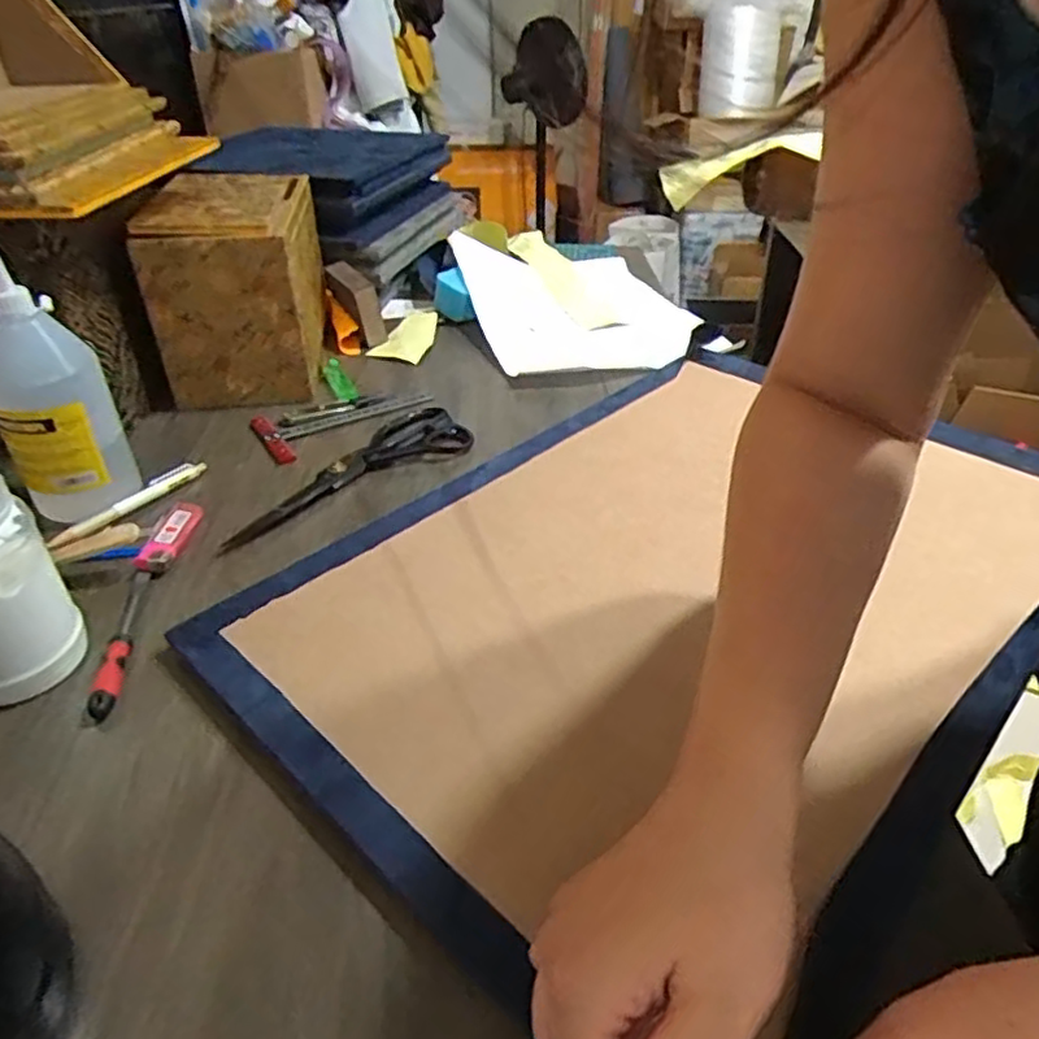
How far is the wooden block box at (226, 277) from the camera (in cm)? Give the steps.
Opposite edges: (224, 174), (224, 409)
Actual span parallel to the image plane: about 25.1 cm
Apparent span = 409 - 174 = 235 px
Focal length: about 750 px
Depth = focal length * actual span / apparent span = 750 * 25.1 / 235 = 80.1 cm
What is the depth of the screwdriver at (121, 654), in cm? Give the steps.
Opposite edges: (145, 571), (94, 724)
Actual span parallel to the image plane: about 10.4 cm
Apparent span = sqrt((145 - 94)^2 + (724 - 571)^2) = 161 px
Depth = focal length * actual span / apparent span = 750 * 10.4 / 161 = 48.4 cm
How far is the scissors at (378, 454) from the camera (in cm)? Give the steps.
Opposite edges: (221, 545), (474, 438)
Actual span parallel to the image plane: about 23.8 cm
Apparent span = sqrt((474 - 221)^2 + (545 - 438)^2) = 275 px
Depth = focal length * actual span / apparent span = 750 * 23.8 / 275 = 64.9 cm
